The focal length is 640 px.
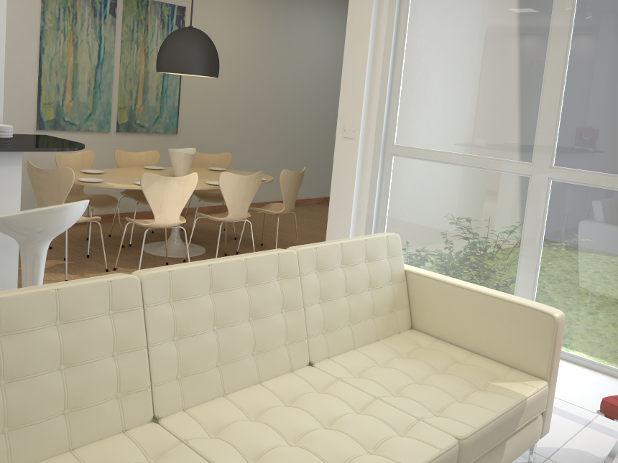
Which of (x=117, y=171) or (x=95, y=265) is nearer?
(x=95, y=265)

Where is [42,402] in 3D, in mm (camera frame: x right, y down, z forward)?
(-795, 507, 1930)

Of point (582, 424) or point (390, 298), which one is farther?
point (582, 424)

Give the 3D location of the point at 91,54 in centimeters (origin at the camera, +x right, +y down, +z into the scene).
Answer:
(-230, -187, 655)

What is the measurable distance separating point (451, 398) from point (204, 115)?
591 cm

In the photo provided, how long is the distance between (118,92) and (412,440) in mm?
5680

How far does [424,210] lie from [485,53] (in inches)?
50.3

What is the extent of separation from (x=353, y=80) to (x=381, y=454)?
11.8 feet

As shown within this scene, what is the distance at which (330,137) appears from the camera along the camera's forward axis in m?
9.69

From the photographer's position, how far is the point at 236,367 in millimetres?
2486

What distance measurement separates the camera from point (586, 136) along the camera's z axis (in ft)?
13.6

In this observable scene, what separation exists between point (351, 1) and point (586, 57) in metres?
1.94

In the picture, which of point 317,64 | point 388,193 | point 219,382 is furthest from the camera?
point 317,64

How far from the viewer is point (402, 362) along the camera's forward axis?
115 inches

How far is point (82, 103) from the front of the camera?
21.7ft

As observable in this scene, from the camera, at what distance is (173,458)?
6.62ft

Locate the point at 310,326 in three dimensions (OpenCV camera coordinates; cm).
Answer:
(0, 41, 280)

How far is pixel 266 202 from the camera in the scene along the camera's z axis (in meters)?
8.94

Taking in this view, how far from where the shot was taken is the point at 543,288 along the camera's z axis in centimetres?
444

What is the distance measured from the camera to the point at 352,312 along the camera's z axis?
3.02 metres

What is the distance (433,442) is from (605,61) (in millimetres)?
2891

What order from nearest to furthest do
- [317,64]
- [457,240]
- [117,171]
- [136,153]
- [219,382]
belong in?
[219,382] < [457,240] < [117,171] < [136,153] < [317,64]

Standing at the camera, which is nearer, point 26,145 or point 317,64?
point 26,145
